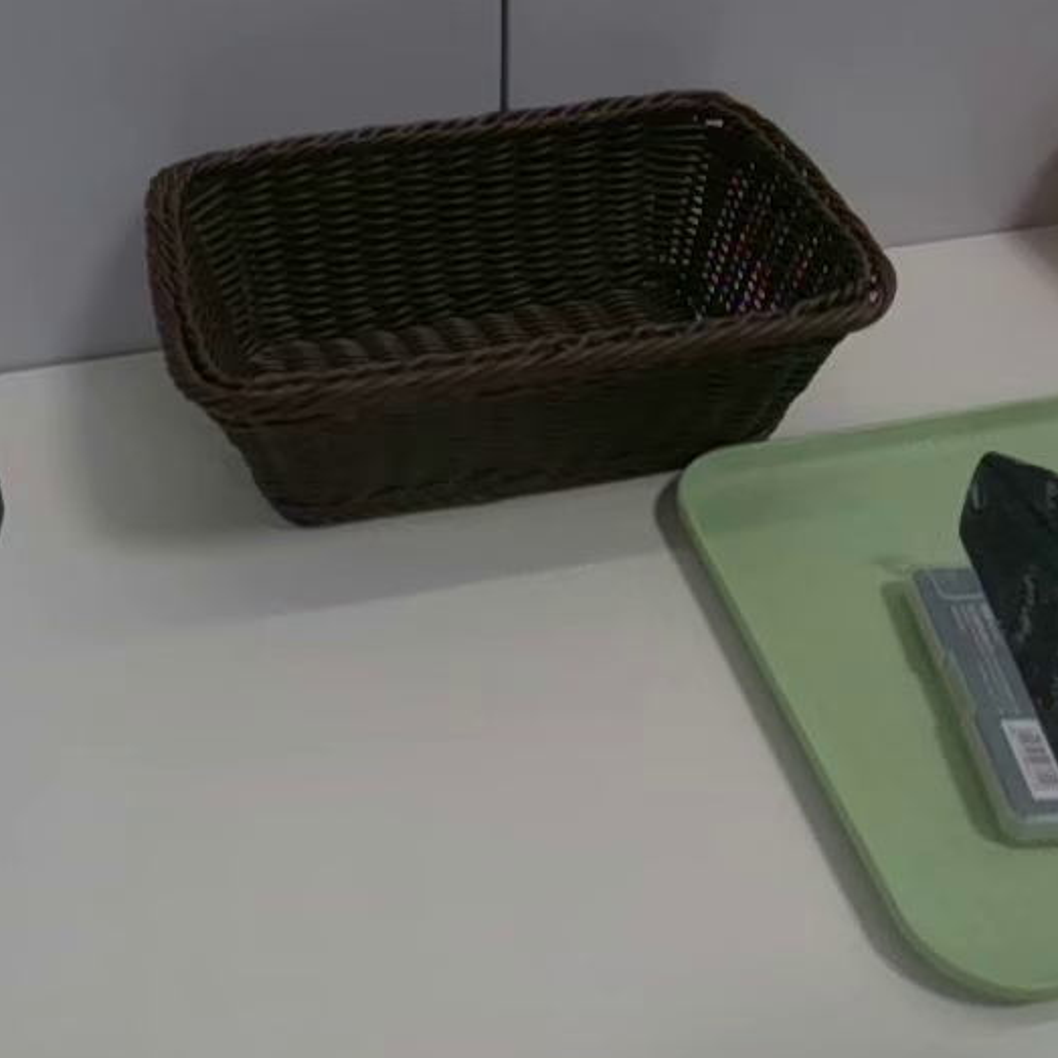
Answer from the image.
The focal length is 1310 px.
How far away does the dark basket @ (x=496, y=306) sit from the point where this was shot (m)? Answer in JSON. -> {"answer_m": 0.677}
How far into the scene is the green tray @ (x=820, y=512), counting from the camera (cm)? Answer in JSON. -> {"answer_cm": 56.0}
